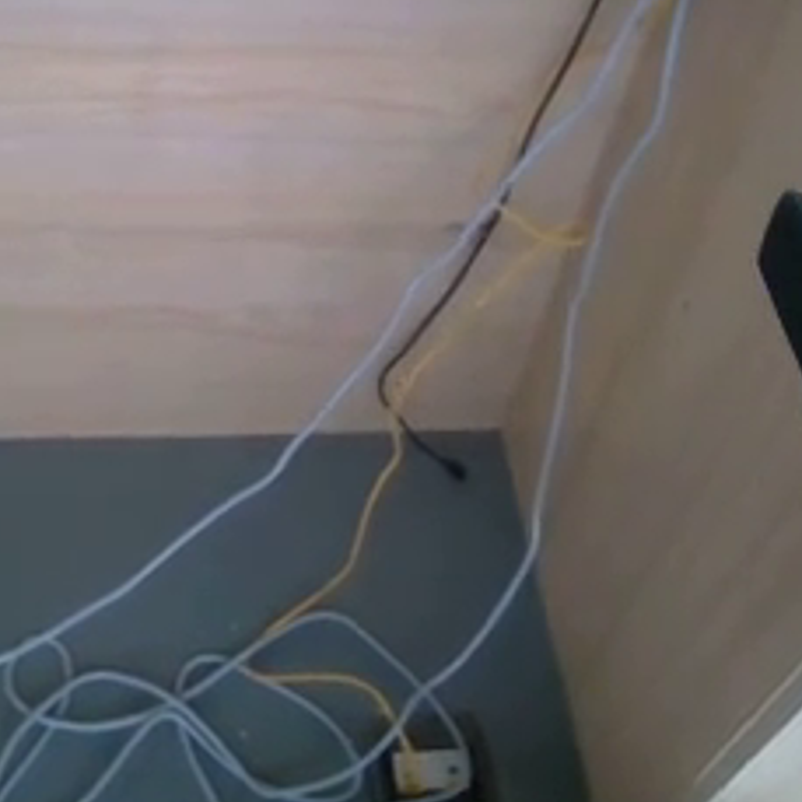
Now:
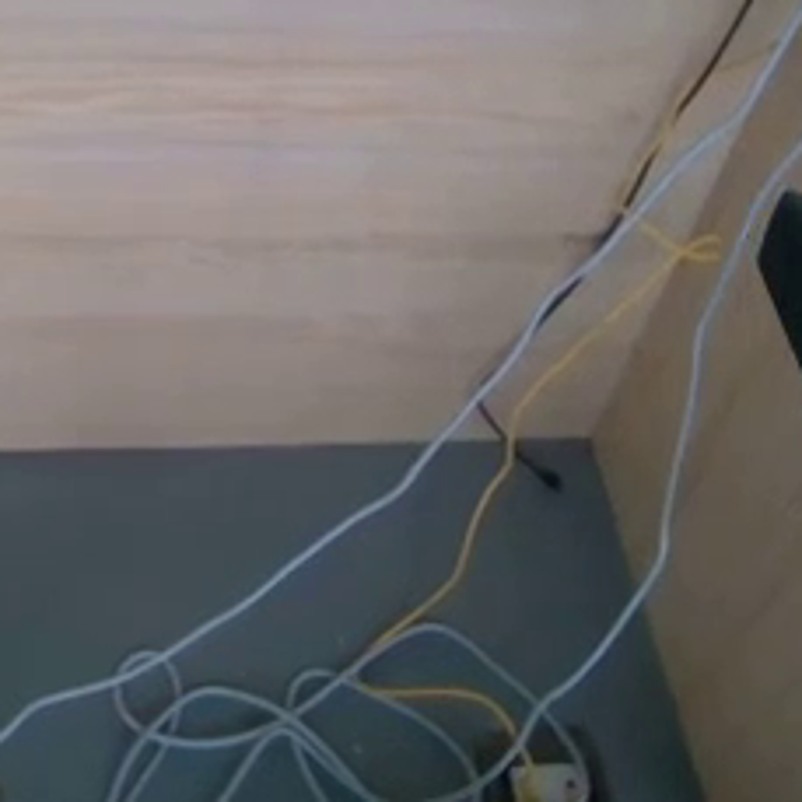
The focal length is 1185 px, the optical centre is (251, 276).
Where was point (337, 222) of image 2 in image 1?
[219, 211]
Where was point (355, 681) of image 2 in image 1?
[245, 666]
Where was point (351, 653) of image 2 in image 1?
[244, 639]
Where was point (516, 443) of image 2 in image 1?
[410, 432]
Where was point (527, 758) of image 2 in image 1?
[405, 742]
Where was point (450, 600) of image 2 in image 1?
[344, 588]
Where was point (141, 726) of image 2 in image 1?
[28, 709]
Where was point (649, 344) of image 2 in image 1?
[542, 334]
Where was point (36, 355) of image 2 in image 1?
out of view
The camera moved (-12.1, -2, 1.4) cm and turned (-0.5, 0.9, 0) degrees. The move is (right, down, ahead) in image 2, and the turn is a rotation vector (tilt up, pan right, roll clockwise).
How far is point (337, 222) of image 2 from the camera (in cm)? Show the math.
Same point in image 1: (219, 211)
Lens distortion: small
Without the rotation = (219, 211) rotated by (0.5, -0.9, 0) degrees = (200, 201)
Parallax in x = 200 - 337 = -137 px
Pixels from centre = 200 - 251 = -51 px
Depth = (focal length × move right - pixels from centre × move ahead) / parallax = (1185 × (-12.1) - (-51) × 1.4) / (-137) = (-14338.5 - (-71.4)) / (-137) = -14267.1 / (-137) = 104.1 cm
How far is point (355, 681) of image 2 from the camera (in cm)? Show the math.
Same point in image 1: (245, 666)
Lens distortion: small
Without the rotation = (245, 666) rotated by (0.5, -0.9, 0) degrees = (226, 655)
Parallax in x = 226 - 355 = -129 px
Pixels from centre = 226 - 251 = -25 px
Depth = (focal length × move right - pixels from centre × move ahead) / parallax = (1185 × (-12.1) - (-25) × 1.4) / (-129) = (-14338.5 - (-35)) / (-129) = -14303.5 / (-129) = 110.9 cm
